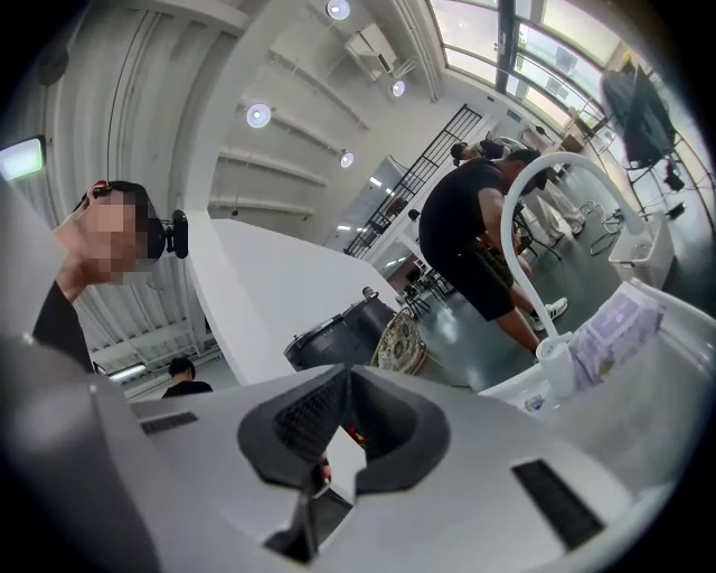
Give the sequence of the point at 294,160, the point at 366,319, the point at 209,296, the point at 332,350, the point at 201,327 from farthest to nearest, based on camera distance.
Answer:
the point at 294,160 → the point at 201,327 → the point at 366,319 → the point at 332,350 → the point at 209,296

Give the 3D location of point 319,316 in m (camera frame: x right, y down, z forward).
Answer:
(-0.396, 0.374, 2.128)

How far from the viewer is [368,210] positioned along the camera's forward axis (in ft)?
23.593

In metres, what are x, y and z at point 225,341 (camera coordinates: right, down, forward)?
(-0.598, 0.264, 0.686)

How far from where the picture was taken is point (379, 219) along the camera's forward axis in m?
6.144

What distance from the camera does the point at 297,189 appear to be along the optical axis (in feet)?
18.675

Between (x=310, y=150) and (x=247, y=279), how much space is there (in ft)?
17.381

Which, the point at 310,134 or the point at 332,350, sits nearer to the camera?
the point at 332,350

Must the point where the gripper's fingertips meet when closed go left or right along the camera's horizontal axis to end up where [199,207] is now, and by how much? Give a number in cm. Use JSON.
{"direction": "left", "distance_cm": 123.5}

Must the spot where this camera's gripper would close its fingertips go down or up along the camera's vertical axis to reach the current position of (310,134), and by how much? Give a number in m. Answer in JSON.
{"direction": "up", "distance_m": 4.715}

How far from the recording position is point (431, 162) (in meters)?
4.474

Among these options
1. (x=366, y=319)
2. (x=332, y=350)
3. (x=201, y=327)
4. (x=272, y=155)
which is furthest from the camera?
(x=272, y=155)

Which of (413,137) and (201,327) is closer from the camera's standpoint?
(201,327)

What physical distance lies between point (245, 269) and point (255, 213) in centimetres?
436.4

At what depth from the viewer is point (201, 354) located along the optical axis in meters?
2.715

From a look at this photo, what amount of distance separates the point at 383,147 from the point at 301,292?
620.5 centimetres

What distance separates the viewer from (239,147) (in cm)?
328.4

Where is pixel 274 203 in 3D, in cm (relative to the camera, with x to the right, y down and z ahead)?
(-275.1, -305.2, 551.5)

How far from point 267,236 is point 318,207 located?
16.077 ft

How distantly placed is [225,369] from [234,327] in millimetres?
3567

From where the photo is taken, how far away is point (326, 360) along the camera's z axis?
116.6 cm

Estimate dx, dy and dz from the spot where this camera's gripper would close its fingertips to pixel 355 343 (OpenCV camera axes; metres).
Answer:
(0.046, 0.408, 1.246)

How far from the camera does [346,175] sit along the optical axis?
6.007 m

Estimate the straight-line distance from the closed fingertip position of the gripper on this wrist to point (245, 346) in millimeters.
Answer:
849

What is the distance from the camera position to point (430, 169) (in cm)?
459.4

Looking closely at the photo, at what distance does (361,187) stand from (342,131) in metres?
2.153

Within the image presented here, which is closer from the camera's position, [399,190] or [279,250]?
[279,250]
